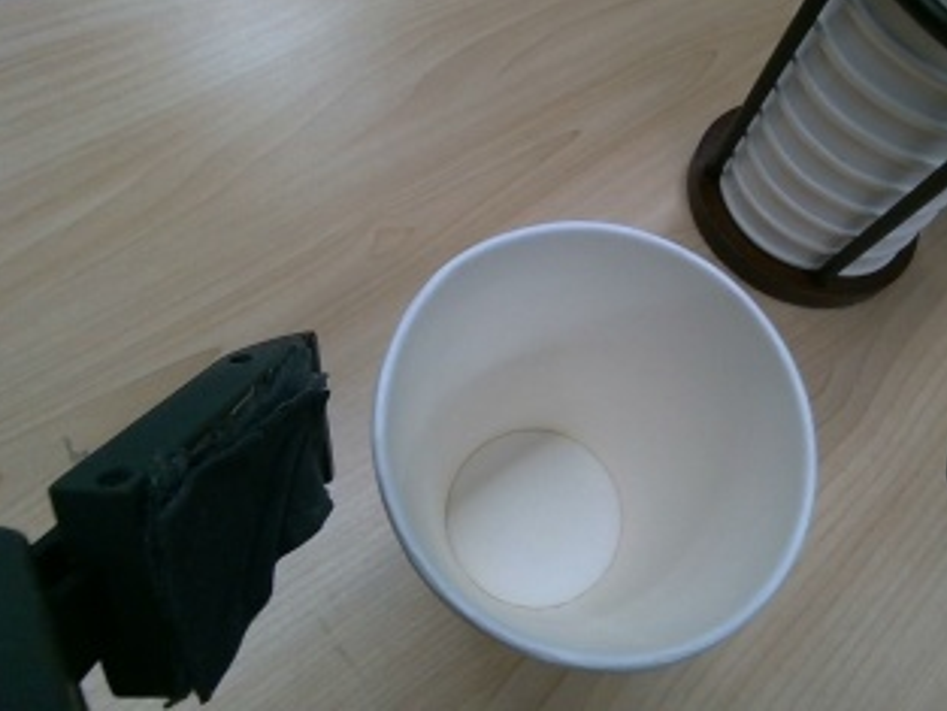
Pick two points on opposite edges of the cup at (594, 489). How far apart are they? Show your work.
Physical size ≈ 8.7 cm
Edge pixels: (594, 222), (594, 667)
Apparent size = 667 − 222 = 445 px
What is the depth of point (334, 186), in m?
0.264
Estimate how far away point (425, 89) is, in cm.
29.4
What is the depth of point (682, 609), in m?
0.135
